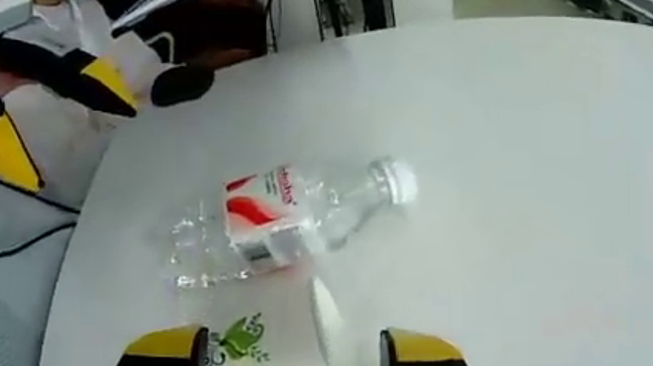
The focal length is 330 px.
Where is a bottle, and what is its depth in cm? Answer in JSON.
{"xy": [271, 219], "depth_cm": 17.6}
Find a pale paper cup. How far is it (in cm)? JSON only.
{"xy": [282, 357], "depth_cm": 11.6}
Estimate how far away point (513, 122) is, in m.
0.236
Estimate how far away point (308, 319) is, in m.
0.122
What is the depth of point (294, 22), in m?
1.498
